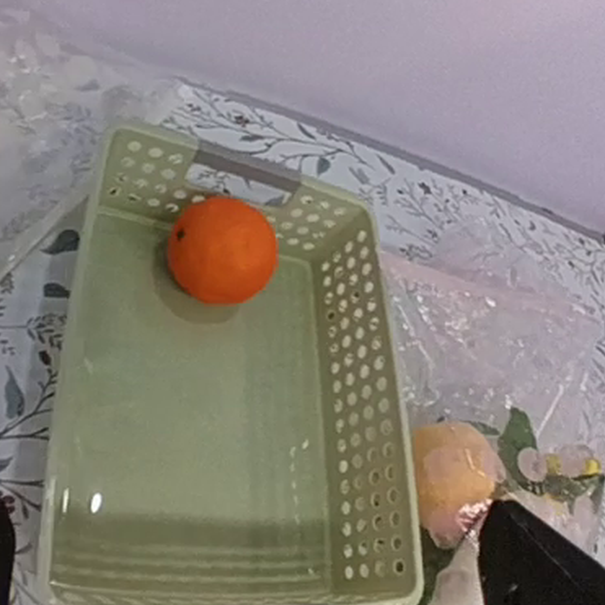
i need the depth for the basket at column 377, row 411
Use cm. A rough figure will do. Digits only. 35
How much lateral travel brings the tool tip in line with the basket (cm)? A rough figure will do. 9 right
